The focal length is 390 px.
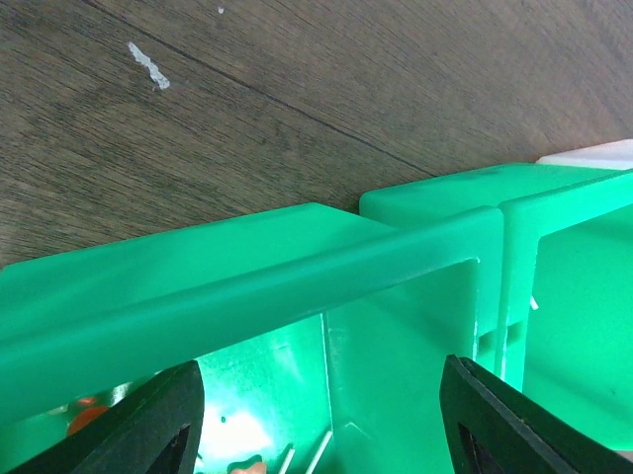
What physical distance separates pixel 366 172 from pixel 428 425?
98 millimetres

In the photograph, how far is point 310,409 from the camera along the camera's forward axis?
17.6cm

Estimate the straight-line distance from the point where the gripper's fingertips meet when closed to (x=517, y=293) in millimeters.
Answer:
56

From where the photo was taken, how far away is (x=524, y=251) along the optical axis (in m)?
0.100

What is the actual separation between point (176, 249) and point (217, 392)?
0.241ft

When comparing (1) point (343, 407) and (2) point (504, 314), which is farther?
(1) point (343, 407)

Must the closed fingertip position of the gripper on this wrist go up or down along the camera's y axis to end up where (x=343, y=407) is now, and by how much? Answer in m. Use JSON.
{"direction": "down", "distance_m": 0.039}

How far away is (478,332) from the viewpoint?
98mm

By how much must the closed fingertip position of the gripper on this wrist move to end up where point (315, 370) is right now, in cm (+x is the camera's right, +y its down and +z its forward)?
(-0.3, 2.3, 7.7)

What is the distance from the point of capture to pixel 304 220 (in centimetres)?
12.0

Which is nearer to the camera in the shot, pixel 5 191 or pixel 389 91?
pixel 5 191

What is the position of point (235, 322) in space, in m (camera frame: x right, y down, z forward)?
(-0.014, 0.013, 0.063)

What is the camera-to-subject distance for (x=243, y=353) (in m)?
0.152

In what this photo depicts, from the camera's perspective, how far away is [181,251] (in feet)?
0.333

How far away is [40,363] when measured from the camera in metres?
0.049

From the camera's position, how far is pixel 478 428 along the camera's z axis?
0.074 meters

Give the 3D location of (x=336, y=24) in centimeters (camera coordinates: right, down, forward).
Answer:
(0.6, -7.9, 14.1)

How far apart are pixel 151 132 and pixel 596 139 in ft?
0.871

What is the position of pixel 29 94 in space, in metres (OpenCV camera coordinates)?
(-0.078, -0.039, 0.103)

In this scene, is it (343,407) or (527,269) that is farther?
(343,407)

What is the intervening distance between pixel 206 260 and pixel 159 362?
0.117ft

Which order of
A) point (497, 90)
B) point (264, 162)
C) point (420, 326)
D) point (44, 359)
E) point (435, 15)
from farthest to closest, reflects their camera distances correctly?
point (497, 90)
point (435, 15)
point (264, 162)
point (420, 326)
point (44, 359)

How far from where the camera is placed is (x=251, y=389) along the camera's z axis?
6.23 inches

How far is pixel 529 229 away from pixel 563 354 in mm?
143

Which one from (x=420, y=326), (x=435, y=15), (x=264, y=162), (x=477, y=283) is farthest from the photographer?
(x=435, y=15)

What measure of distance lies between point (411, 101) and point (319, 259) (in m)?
0.122

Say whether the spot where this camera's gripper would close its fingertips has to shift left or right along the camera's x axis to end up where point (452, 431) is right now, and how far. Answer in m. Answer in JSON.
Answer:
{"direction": "right", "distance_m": 0.030}
